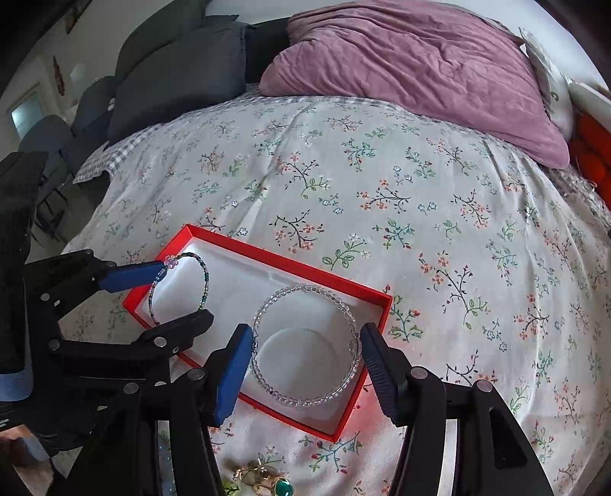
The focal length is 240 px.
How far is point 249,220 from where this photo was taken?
0.248m

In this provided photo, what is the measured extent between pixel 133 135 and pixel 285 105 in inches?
24.49

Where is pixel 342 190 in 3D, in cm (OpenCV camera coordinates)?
(4.1, -8.9, 25.7)

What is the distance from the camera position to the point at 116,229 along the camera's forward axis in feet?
1.018

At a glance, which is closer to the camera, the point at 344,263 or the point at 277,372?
the point at 277,372

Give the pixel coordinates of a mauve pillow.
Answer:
(412,72)

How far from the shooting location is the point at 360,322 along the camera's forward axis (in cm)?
14.4

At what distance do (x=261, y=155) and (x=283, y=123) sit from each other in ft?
0.262

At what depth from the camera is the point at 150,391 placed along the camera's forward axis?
60mm

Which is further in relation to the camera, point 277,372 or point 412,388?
point 277,372

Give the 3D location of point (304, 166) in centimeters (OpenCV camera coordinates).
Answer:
(-0.3, -12.7, 27.5)

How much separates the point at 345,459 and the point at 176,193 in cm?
37.2

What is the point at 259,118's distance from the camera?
1.121 ft

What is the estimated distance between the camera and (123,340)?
17.9cm

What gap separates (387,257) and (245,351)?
0.158m

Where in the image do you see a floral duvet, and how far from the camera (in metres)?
(382,198), 0.246 metres

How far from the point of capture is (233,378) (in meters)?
0.079

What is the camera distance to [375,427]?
0.434ft

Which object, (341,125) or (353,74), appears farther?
(353,74)
